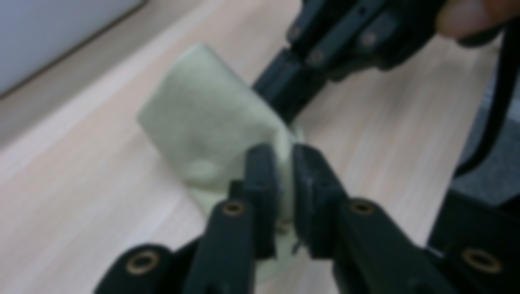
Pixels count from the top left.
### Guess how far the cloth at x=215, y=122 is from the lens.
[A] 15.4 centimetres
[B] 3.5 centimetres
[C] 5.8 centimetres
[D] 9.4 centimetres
D

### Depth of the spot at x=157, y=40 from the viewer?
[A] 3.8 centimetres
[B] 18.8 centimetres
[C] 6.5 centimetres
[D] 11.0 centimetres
B

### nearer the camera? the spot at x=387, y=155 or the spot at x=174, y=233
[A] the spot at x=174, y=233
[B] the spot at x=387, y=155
A

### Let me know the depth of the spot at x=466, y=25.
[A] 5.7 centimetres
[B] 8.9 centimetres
B

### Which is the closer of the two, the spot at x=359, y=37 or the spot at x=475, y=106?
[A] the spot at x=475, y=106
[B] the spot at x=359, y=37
B

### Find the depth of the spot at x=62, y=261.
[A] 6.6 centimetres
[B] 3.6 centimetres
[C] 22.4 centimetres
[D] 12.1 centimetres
D

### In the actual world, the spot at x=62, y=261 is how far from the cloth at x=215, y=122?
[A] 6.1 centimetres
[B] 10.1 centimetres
B

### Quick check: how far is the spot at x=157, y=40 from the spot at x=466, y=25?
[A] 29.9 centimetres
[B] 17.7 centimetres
B

